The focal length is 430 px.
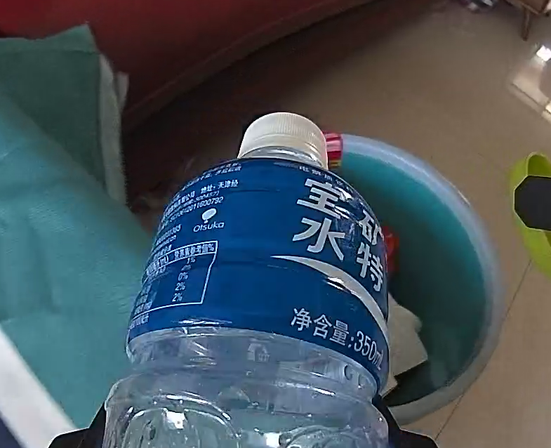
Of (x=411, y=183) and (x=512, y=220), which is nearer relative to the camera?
(x=411, y=183)

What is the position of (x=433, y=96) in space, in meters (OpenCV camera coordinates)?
(0.449, -0.372, 1.143)

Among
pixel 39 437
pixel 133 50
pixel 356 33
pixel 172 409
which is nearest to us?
pixel 172 409

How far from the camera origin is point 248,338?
0.081 metres

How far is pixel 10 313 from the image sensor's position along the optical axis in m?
0.193

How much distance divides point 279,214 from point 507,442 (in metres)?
0.809

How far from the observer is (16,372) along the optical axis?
0.177m

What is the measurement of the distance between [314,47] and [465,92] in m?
0.644

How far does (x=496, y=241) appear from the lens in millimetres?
895

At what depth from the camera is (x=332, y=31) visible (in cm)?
80.2

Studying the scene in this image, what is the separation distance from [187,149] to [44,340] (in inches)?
21.32

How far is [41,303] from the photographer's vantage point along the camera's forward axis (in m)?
0.198

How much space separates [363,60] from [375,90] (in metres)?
0.132

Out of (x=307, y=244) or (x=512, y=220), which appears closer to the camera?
(x=307, y=244)

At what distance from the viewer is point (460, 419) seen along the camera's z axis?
665 millimetres

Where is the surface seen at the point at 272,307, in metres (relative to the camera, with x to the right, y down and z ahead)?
(0.000, 0.016, 0.082)

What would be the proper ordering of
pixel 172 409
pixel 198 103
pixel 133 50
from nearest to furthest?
pixel 172 409 < pixel 133 50 < pixel 198 103

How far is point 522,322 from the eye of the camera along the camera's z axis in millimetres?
789

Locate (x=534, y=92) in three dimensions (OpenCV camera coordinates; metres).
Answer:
(0.931, -0.505, 1.311)

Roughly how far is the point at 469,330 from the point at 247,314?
0.971 ft

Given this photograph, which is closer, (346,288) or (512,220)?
(346,288)

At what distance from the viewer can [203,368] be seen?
8.1cm

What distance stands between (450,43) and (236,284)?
5.158ft
